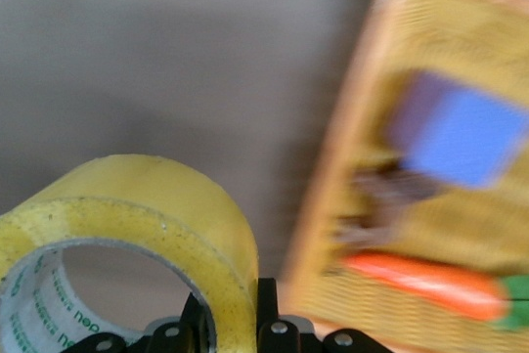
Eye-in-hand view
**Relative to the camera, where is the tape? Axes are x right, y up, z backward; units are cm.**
(-8.7, -5.4, -13.4)

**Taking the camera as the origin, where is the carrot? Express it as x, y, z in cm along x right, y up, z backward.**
(18.6, -11.9, -33.6)

